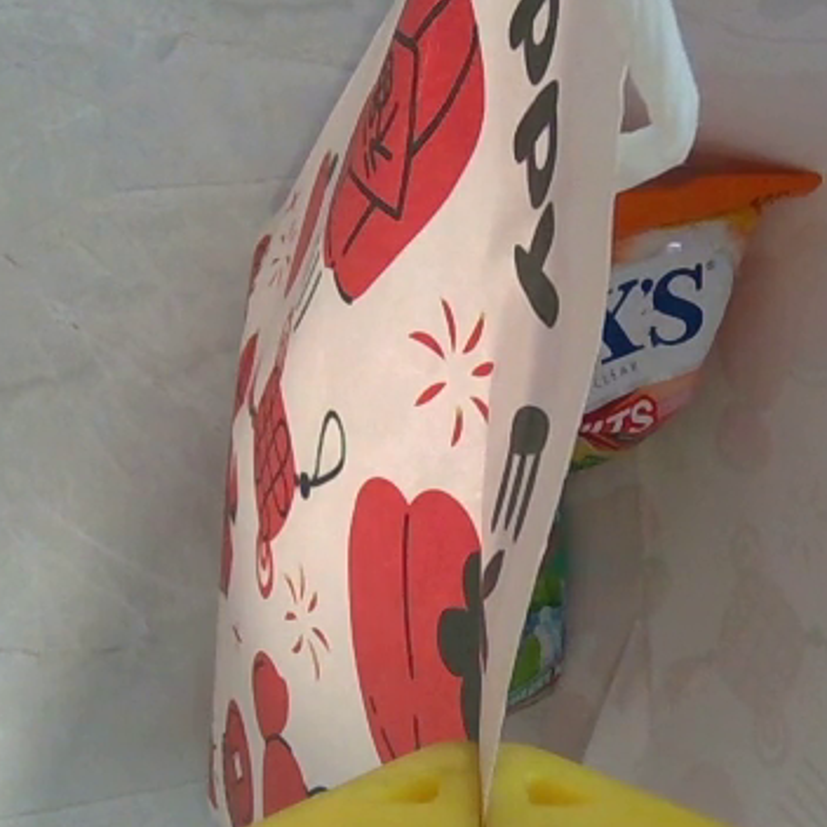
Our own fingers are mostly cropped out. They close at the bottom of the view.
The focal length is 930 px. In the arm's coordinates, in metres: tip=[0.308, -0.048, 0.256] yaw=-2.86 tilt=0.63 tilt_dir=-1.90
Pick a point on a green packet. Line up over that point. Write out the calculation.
Green packet: pixel (543, 640)
Spot straight below the gripper: (209, 585)
Gap right in the picture ≈ 0.107 m
Gap up in the picture ≈ -0.020 m
Picture right, in the arm's axes = (cos(yaw), sin(yaw)) = (cos(-2.86), sin(-2.86)) = (-0.961, -0.278)
Picture up, in the arm's axes = (-sin(yaw), cos(yaw)) = (0.278, -0.961)
Move = gap right × picture right + gap up × picture up = 0.107 × (-0.961, -0.278) + (-0.020) × (0.278, -0.961) = (-0.108, -0.011) m
New position = tip + move = (0.308, -0.048) + (-0.108, -0.011) = (0.200, -0.059) m
Length of the move = √((-0.108)² + (-0.011)²) = 0.109 m
Lined up already (within 0.02 m)? 0.109 ≥ 0.02, so no
